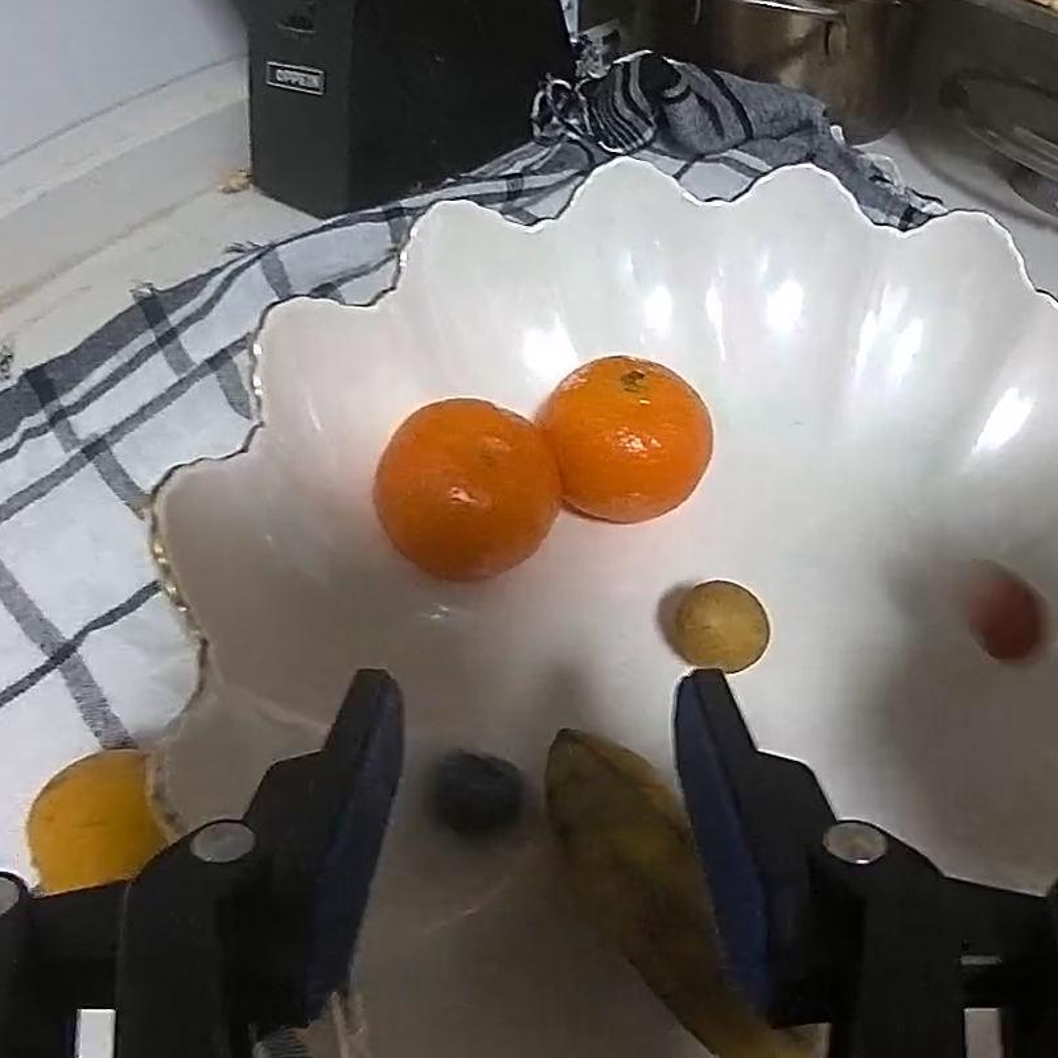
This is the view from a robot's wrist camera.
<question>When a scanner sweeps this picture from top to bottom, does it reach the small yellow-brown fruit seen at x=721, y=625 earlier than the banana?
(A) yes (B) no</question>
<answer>A</answer>
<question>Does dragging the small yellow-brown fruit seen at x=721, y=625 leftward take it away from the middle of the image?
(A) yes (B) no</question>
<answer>B</answer>
